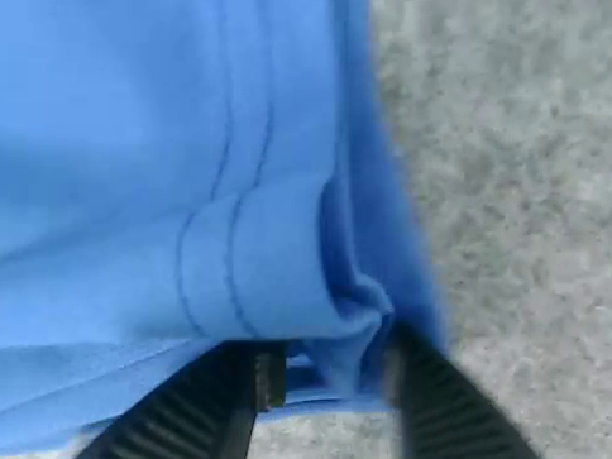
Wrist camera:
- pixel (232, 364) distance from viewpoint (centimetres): 11.1
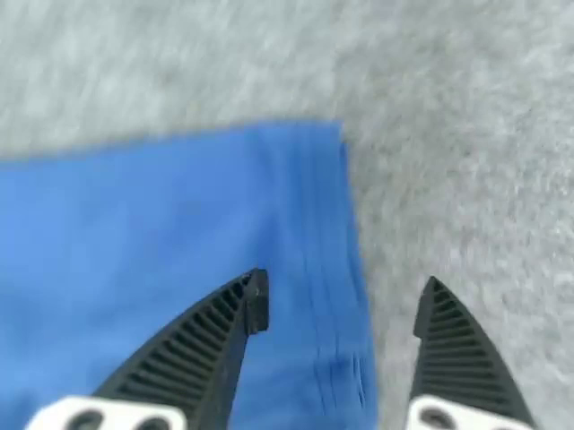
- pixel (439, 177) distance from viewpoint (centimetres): 18.0
